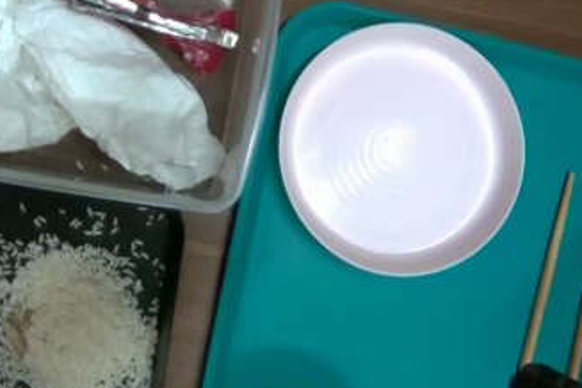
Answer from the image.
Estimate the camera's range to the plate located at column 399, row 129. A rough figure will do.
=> 0.44 meters
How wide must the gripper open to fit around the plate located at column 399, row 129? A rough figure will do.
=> 0.19 meters
